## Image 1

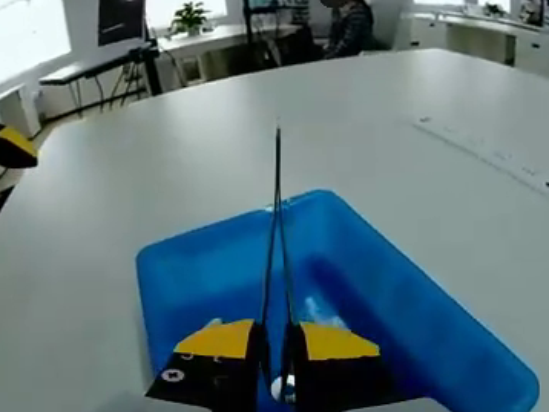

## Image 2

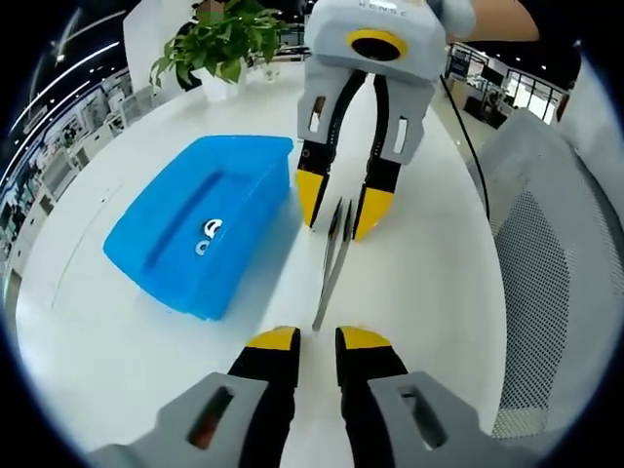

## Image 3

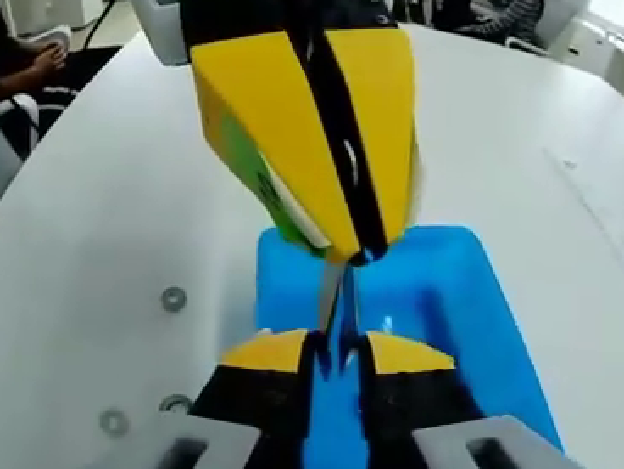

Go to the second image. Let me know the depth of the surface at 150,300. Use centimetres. 13.1 cm
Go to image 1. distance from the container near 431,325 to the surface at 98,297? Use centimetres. 21.6 cm
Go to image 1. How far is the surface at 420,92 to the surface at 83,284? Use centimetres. 57.0 cm
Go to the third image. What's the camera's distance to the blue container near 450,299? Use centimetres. 20.7 cm
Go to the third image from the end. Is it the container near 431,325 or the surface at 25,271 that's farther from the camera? The surface at 25,271
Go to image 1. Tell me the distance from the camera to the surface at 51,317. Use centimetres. 19.1 cm
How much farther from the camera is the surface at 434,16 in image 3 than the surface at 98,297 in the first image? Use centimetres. 172.4 cm
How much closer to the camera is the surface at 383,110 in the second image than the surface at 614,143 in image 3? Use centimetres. 31.7 cm
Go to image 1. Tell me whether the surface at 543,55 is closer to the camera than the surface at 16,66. Yes
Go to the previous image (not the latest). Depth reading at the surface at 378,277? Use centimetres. 15.1 cm
